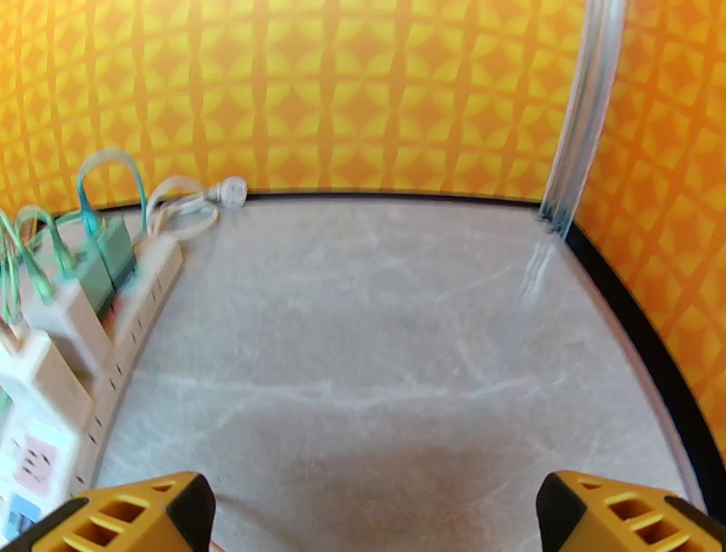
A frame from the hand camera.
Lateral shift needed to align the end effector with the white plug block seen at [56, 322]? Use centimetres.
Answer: Just about 18 cm left.
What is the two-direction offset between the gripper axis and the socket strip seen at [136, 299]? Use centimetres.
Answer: Shift 18 cm left and 3 cm down.
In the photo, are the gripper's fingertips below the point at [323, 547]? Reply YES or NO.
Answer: NO.
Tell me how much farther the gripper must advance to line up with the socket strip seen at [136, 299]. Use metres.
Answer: Approx. 0.15 m.
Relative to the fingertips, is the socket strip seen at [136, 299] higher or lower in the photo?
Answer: The socket strip seen at [136, 299] is higher in the photo.
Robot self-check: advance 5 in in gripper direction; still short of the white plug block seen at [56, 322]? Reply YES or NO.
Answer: NO
